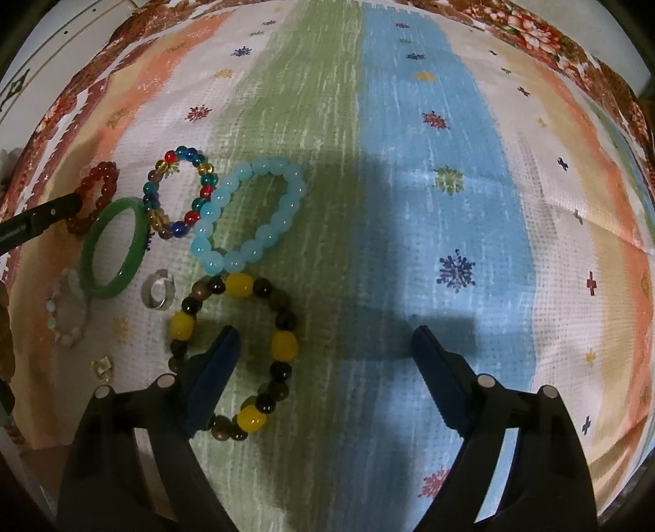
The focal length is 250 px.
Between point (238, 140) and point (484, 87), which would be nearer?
point (238, 140)

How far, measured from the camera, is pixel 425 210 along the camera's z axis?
5.21 inches

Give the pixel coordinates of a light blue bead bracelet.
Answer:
[249, 216]

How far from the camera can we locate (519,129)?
0.16 meters

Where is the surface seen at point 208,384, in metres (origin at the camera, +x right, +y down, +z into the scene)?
(-0.042, 0.042, 0.074)

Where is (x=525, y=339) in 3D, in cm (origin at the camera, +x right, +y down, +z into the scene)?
(11.6, 4.4, 10.8)

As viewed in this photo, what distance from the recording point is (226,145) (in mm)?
149

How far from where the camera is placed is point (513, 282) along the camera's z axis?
4.66 inches

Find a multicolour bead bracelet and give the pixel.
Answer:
(179, 192)

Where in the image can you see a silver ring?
(157, 288)

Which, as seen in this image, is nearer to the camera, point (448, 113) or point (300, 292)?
point (300, 292)

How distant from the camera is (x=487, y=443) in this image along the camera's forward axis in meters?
0.04

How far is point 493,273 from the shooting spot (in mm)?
121

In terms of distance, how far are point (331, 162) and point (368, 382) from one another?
12.3cm

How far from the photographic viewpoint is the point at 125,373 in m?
0.10

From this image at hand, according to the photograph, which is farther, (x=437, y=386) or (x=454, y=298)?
(x=454, y=298)

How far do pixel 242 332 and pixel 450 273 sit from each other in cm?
11.1

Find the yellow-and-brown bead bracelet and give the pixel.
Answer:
[284,346]

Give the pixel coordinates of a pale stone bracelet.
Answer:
(66, 315)

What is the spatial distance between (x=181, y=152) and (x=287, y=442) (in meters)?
0.19

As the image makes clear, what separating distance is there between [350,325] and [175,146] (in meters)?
0.18

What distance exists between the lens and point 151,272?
0.401ft

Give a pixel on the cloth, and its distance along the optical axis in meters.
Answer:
(430, 204), 0.133 meters
